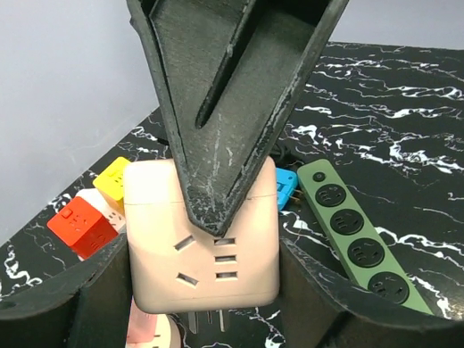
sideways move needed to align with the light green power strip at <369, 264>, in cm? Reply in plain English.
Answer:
Compared with the fingertips, the light green power strip sits off to the side by 16.2 cm right.
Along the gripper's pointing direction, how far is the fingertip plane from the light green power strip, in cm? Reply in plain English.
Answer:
Counting only the direction the gripper points, the light green power strip is ahead of the jaw tips by 10.2 cm.
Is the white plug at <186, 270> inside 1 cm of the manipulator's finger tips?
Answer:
no
